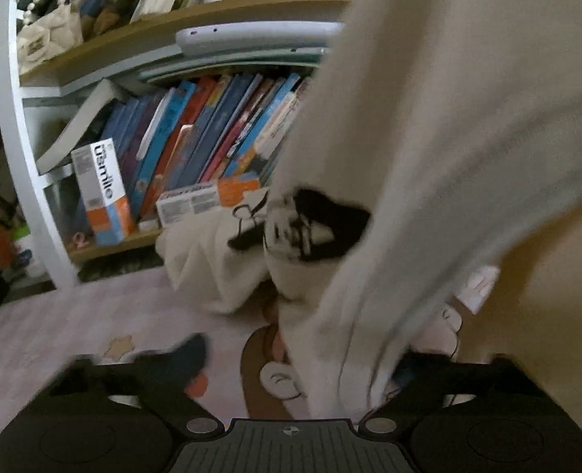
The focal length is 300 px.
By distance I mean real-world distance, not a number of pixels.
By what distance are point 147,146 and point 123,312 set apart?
0.242 m

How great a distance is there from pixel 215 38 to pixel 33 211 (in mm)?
331

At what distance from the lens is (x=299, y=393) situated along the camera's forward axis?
179 millimetres

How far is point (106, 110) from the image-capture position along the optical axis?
374mm

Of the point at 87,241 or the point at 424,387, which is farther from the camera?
the point at 87,241

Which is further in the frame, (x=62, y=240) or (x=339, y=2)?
(x=62, y=240)

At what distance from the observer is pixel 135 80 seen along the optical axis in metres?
0.364

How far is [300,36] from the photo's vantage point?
0.312 m

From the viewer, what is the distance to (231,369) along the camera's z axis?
0.204m

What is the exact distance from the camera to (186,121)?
1.326 feet

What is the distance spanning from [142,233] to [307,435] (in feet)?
1.310

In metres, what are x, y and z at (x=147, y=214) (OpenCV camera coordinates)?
(-0.209, -0.035, 0.417)

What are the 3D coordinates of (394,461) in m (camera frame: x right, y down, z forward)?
(0.020, 0.042, 0.044)

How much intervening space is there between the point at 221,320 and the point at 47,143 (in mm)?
424

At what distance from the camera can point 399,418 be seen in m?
0.058

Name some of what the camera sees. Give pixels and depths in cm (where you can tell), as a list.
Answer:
- pink checked mat [88, 320]: 28.3 cm
- cream shirt [435, 177]
- books [210, 136]: 41.6 cm

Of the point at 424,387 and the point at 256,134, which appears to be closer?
the point at 424,387

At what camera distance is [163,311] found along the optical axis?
27.8 centimetres
